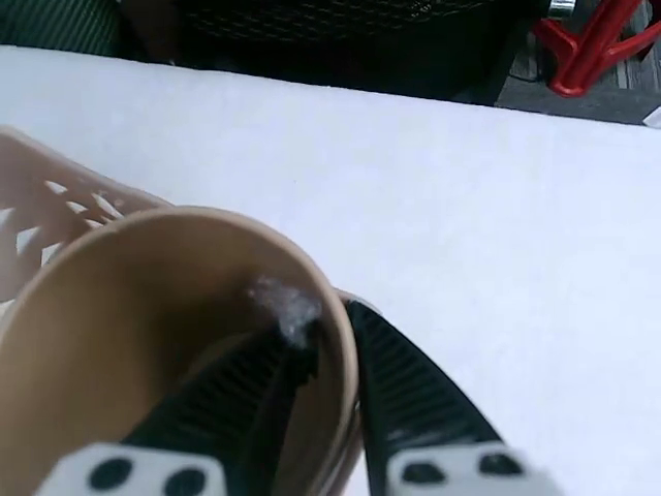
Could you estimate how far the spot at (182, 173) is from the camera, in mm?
The camera is 220 mm from the spot at (182, 173).
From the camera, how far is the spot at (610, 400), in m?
Approximately 0.207 m.
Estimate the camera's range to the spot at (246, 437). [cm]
8.5 cm.
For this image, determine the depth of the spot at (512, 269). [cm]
Its depth is about 21.1 cm.
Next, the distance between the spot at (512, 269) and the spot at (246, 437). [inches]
I get 6.4 in.
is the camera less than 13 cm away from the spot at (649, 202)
No.
